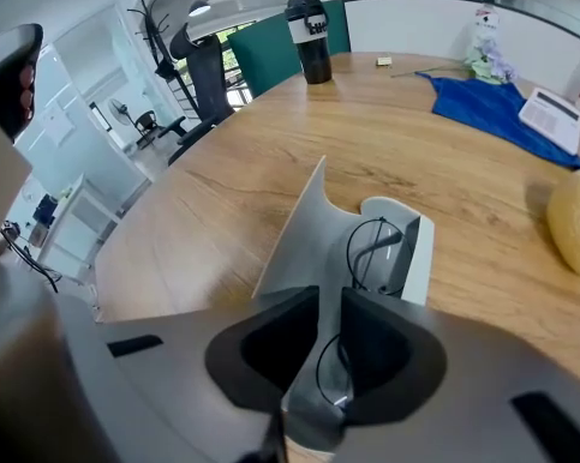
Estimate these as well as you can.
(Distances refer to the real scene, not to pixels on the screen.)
Based on this photo, what's the distance between the point at (199, 258) and the point at (267, 196)? Roughly is fine.
10 cm
Where along the depth axis is the point at (376, 116), counting from the camera? Roughly is fine.
21 cm
distance camera the point at (267, 196)
Roughly is fine.
20 cm
is the point at (370, 186) nearer to camera compared to the point at (300, 145)
yes
Which sits in front relative to the camera, the point at (199, 258) or the point at (240, 145)?
the point at (199, 258)
How much distance separates the camera from the point at (186, 122)? Roughly is fine.
261 cm
Compute the norm of the vector from the point at (376, 116) to the point at (300, 145). Roughly is fine.
12 cm
how far is it the point at (370, 186) to the point at (186, 122)
Roughly is fine.
352 cm
